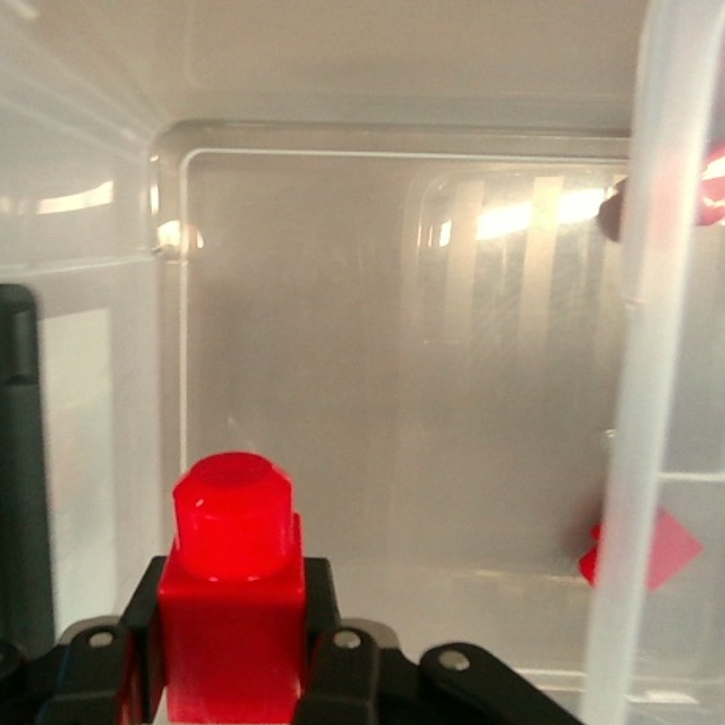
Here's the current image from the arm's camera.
How long is the red block at its longest point (cm)? Round it.
Around 6 centimeters long.
Can you tell whether the red block is broader than 5 centimeters? (yes/no)
No
